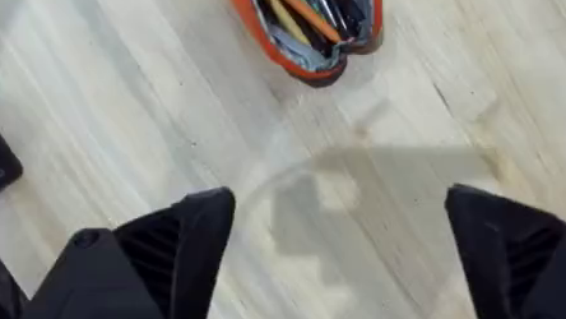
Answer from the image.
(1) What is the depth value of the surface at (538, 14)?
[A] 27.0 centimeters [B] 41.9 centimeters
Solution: [B]
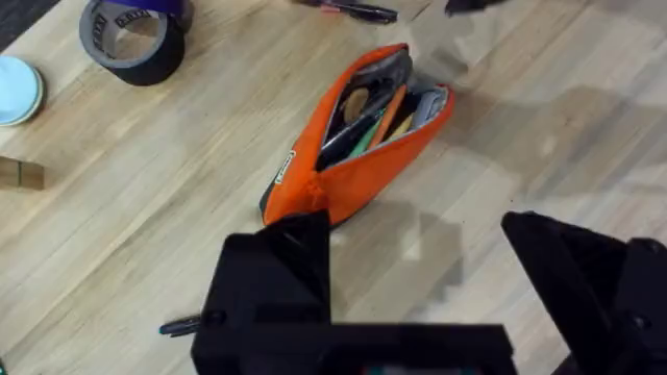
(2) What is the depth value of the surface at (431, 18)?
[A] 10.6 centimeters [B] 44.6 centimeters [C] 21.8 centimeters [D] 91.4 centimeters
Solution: [B]
